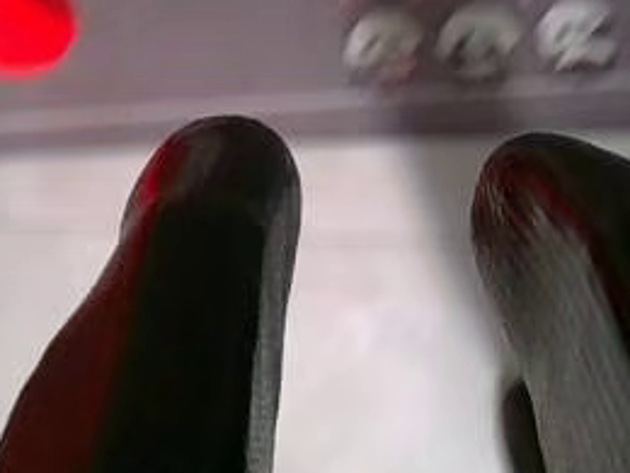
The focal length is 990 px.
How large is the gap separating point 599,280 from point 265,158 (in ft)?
0.106

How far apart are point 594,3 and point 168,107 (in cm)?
29.7

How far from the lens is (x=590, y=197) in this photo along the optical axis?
0.078 m

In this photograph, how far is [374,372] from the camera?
0.663 metres

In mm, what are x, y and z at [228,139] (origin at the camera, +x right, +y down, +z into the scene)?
(-8, -9, 90)

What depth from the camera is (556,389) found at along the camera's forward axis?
0.084 m

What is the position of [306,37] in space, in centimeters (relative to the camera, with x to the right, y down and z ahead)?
(-0.6, -13.6, 65.8)

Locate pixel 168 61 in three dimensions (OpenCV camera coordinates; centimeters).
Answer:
(-10.2, -12.2, 67.1)

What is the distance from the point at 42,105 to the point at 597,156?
645 mm

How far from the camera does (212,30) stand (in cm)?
66.6

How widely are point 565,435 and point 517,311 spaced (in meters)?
0.016

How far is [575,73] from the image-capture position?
25.09 inches

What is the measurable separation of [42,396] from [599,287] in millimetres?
39

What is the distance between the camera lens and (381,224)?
2.168 ft

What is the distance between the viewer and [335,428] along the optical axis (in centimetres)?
66.5

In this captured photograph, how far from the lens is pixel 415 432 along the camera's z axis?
0.659m

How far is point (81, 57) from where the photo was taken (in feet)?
2.231
